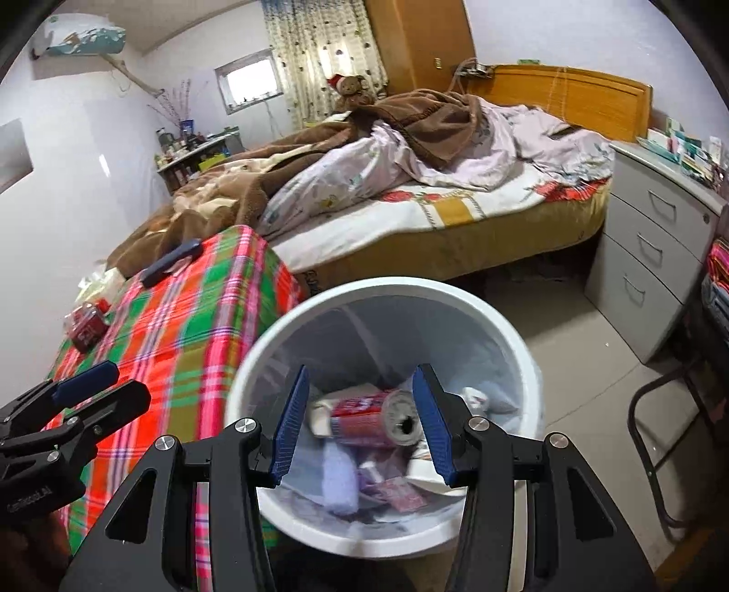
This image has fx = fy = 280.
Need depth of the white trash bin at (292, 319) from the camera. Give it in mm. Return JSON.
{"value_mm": 259}
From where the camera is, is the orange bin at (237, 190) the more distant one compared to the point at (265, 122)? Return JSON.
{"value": null}
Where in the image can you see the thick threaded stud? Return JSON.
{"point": null}
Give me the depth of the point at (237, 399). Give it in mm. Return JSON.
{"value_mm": 202}
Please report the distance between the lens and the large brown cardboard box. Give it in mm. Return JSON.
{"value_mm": null}
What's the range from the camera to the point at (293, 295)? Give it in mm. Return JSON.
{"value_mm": 532}
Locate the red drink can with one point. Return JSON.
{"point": [378, 417]}
